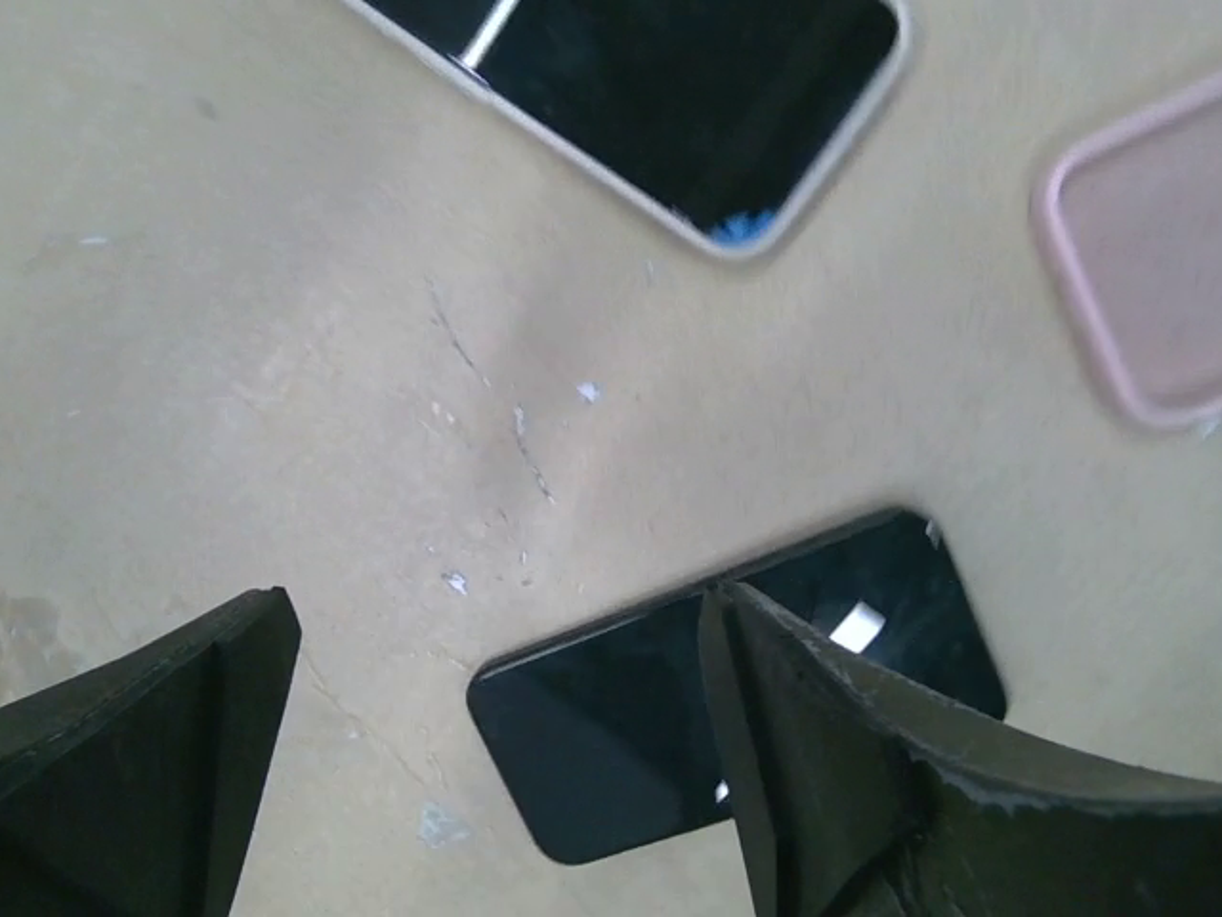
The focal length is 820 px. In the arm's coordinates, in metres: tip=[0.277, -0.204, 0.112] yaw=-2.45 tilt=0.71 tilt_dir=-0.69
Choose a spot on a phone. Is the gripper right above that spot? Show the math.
Phone: at (589, 715)
Where the gripper would land: (567, 506)
Gap right in the picture ~ 0.008 m
Gap up in the picture ~ -0.062 m
Picture right, in the arm's axes = (cos(yaw), sin(yaw)) = (cos(-2.45), sin(-2.45)) = (-0.770, -0.638)
Picture up, in the arm's axes = (-sin(yaw), cos(yaw)) = (0.638, -0.770)
Move = gap right * picture right + gap up * picture up = 0.008 * (-0.770, -0.638) + (-0.062) * (0.638, -0.770) = (-0.046, 0.043) m
Target = tip + move = (0.277, -0.204) + (-0.046, 0.043) = (0.231, -0.161) m
Distance to move = sqrt((-0.046)**2 + 0.043**2) = 0.063 m
Lined up (within 0.02 m)? 0.063 >= 0.02, so no
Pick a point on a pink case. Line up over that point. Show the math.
Pink case: at (1190, 199)
Where the gripper would land: (567, 506)
Gap right in the picture ~ 0.159 m
Gap up in the picture ~ 0.084 m
Picture right, in the arm's axes = (cos(yaw), sin(yaw)) = (cos(-2.45), sin(-2.45)) = (-0.770, -0.638)
Picture up, in the arm's axes = (-sin(yaw), cos(yaw)) = (0.638, -0.770)
Move = gap right * picture right + gap up * picture up = 0.159 * (-0.770, -0.638) + 0.084 * (0.638, -0.770) = (-0.069, -0.166) m
Target = tip + move = (0.277, -0.204) + (-0.069, -0.166) = (0.208, -0.370) m
Distance to move = sqrt((-0.069)**2 + (-0.166)**2) = 0.180 m
Lined up before moving (within 0.02 m)? 0.180 >= 0.02, so no
